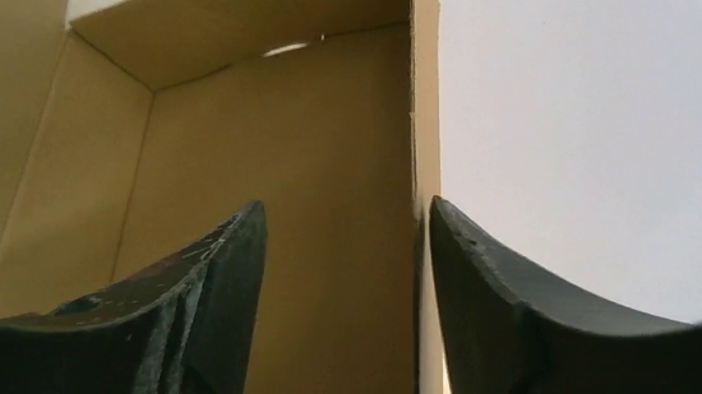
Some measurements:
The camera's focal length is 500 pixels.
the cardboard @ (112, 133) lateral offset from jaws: Left 13.3 cm.
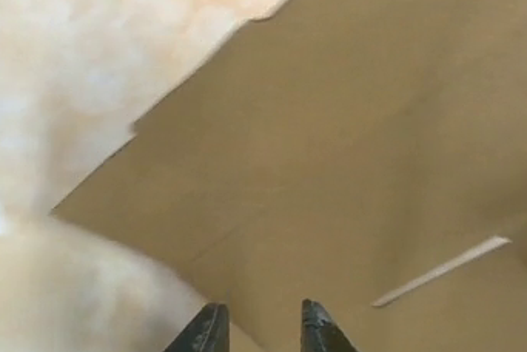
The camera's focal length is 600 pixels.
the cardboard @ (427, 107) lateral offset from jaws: Right 5.1 cm.
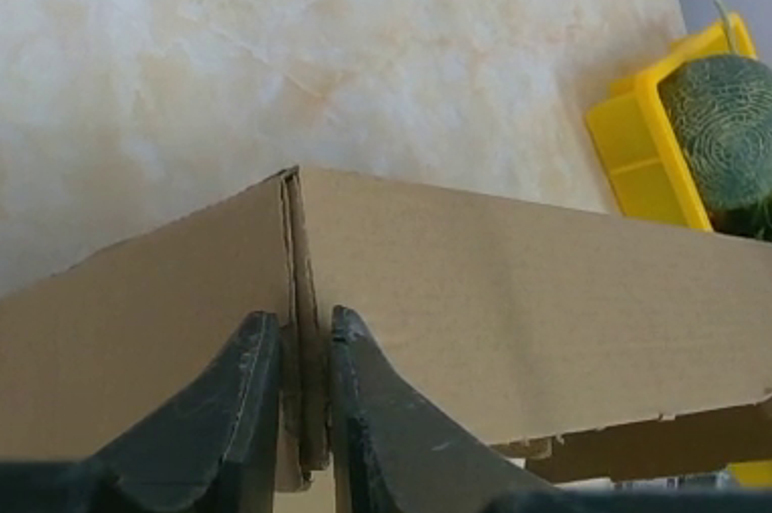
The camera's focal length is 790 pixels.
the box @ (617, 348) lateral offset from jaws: Right 8.4 cm.
